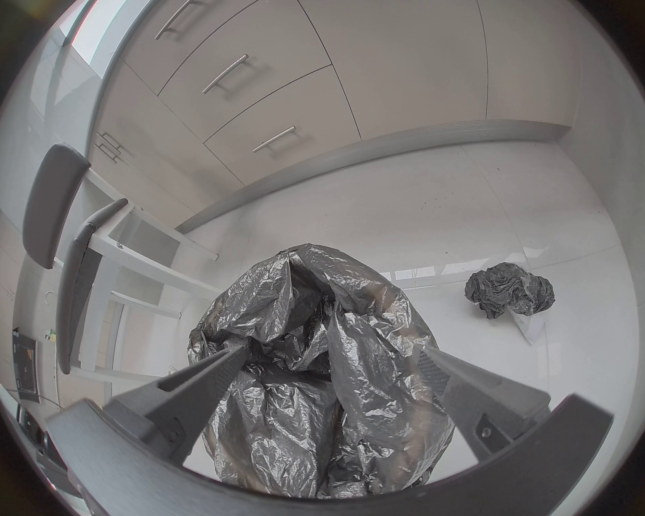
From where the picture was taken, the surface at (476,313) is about 26.1 cm away.
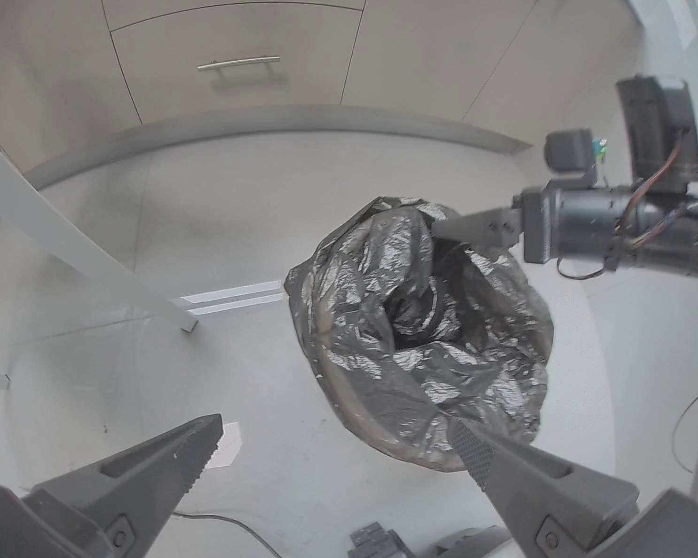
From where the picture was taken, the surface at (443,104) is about 58.2 cm away.
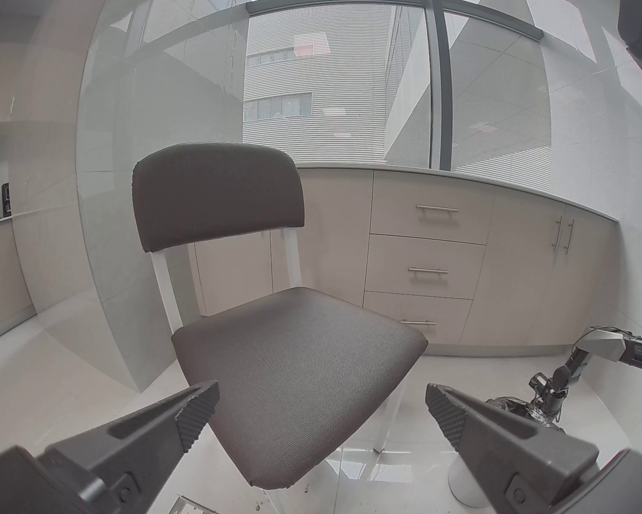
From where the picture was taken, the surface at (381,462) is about 47.3 cm away.
